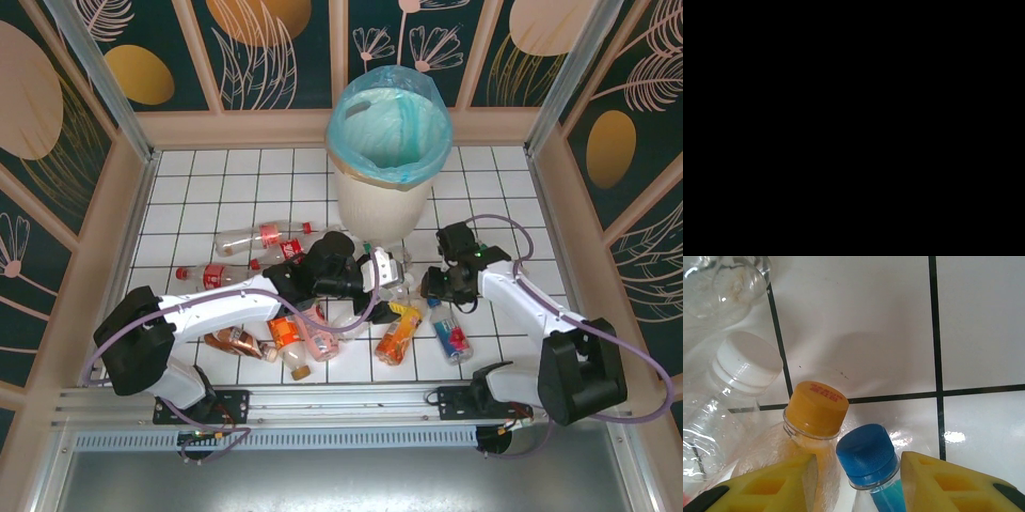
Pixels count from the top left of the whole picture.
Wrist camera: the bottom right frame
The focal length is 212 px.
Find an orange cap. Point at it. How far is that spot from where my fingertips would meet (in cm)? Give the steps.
Where the fingertips would meet: at (858, 464), depth ≈ 9.3 cm
Orange cap: at (817, 408), depth ≈ 10.1 cm
Ahead = object depth − fingertip depth = 10.1 − 9.3 = 0.8 cm
Right of the fingertips ≈ -2.0 cm
Down from the fingertips ≈ -2.4 cm
Straight-line distance = √(ahead² + right² + down²) = √(0.8² + (-2.0)² + (-2.4)²) = 3.2 cm
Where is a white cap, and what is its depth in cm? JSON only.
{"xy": [746, 365], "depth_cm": 10.2}
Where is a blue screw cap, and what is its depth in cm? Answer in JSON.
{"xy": [867, 457], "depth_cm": 10.6}
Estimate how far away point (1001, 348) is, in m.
0.119
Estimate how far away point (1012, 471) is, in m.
0.135
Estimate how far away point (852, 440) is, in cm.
11.4
